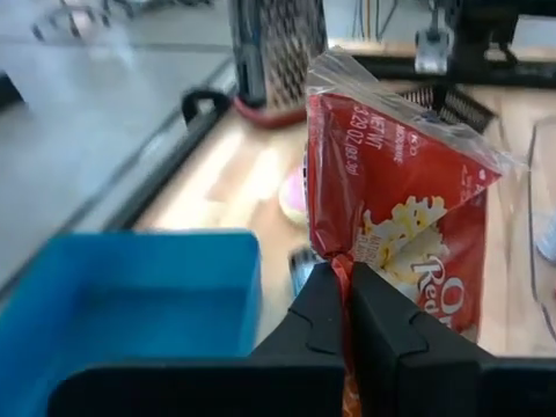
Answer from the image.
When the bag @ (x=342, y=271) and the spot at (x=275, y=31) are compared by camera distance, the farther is the spot at (x=275, y=31).
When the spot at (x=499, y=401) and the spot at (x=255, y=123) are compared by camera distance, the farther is the spot at (x=255, y=123).
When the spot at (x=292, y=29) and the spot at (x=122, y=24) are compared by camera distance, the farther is the spot at (x=122, y=24).
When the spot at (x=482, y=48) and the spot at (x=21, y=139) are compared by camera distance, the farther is the spot at (x=21, y=139).
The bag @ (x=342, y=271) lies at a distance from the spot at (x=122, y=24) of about 4.492 meters.
